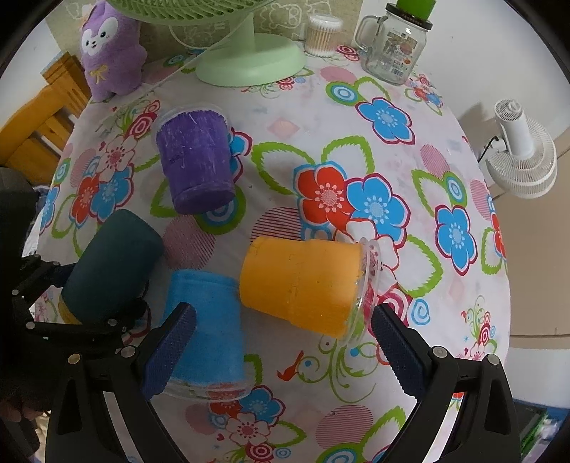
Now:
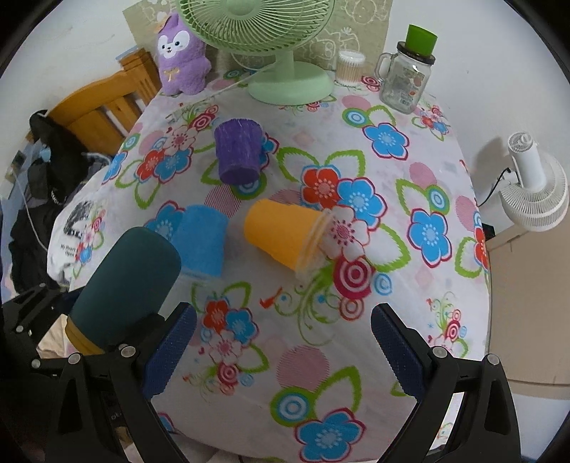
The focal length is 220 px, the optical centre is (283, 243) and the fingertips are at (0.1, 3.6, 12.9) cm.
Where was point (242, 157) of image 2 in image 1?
[206, 174]
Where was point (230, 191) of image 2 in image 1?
[196, 224]
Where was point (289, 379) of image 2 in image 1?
[331, 440]
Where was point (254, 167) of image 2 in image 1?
[226, 185]
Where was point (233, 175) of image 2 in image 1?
[197, 201]
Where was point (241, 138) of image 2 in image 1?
[198, 142]
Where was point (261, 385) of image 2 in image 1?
[300, 453]
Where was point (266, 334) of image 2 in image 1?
[294, 407]
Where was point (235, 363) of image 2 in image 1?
[265, 442]
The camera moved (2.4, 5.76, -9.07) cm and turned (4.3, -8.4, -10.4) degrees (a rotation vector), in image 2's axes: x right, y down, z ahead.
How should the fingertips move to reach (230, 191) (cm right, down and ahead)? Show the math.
In image 1: (196, 224)
Lens distortion: small
Corrected for the turn = (196, 224) rotated by (-4.3, 8.4, 10.4) degrees = (235, 229)
Parallax in y = 229 - 191 = 38 px
Pixels from centre = 229 - 243 = -14 px
Depth = (focal length * move down - pixels from centre * move ahead) / parallax = (220 * 5.76 - (-14) * (-9.07)) / 38 = (1267.2 - 126.98) / 38 = 1140.22 / 38 = 30.0 cm
Right of the camera ~ -7.5 cm
Down from the camera ~ -7.4 cm
From the fingertips = (right, down, depth) - fingertips = (-7.5, -7.4, 30.0) - (0.1, 3.6, 12.9) = (-7.6, -11.0, 17.1) cm
Between the fingers? no
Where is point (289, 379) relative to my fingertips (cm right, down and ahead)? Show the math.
In image 1: (331, 440)
Lens distortion: too large to triangulate
Depth ~ 21.8 cm
Right of the camera ~ 0.7 cm
Down from the camera ~ 15.6 cm
From the fingertips = (right, down, depth) - fingertips = (0.7, 15.6, 21.8) - (0.1, 3.6, 12.9) = (0.6, 12.0, 8.9) cm
Between the fingers? no
